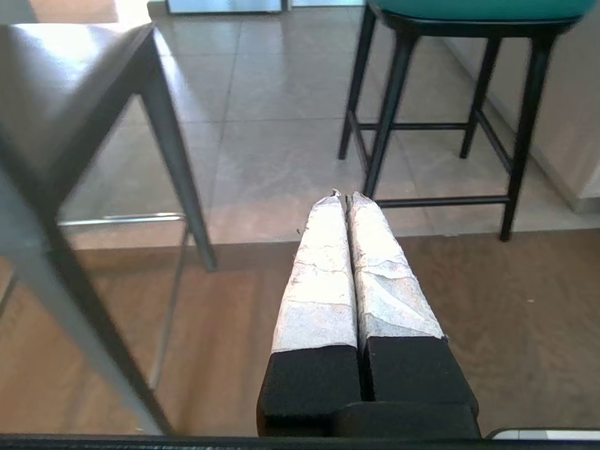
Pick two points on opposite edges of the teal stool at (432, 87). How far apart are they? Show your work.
Actual size ≈ 46.2 cm
Edge pixels: (354, 66), (536, 116)
Size in the image = √((536 - 354)² + (116 - 66)²) = 189 px
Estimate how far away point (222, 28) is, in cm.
210.7
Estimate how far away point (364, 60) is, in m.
1.054
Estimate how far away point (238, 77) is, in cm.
172.7
